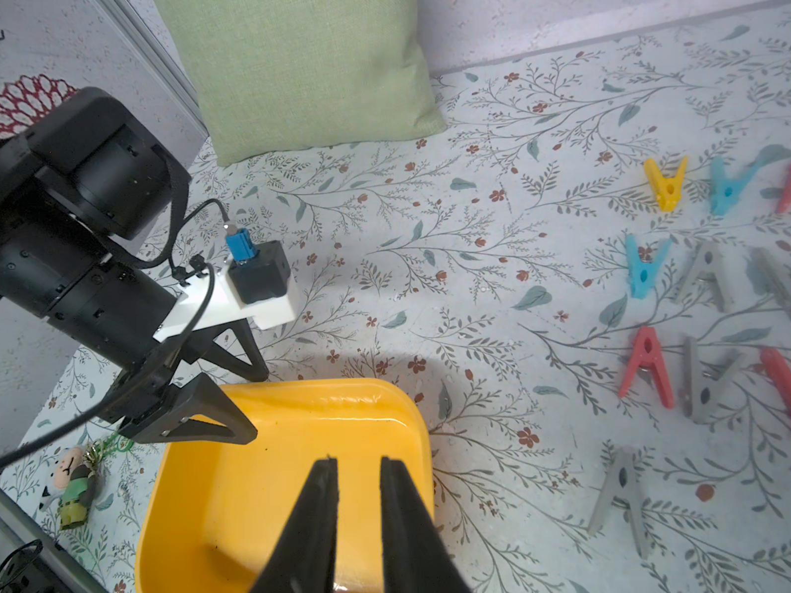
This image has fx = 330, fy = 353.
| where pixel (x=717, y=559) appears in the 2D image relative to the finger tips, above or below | below |
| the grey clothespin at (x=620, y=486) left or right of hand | right |
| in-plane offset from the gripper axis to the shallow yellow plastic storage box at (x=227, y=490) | left: 131mm / down: 226mm |
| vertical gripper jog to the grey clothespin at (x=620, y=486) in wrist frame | down: 124mm |
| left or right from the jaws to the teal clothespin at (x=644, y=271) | right |
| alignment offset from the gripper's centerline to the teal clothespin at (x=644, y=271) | right: 236mm / down: 22mm |
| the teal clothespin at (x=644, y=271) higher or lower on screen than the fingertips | higher |
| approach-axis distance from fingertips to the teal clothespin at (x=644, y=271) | 193mm |
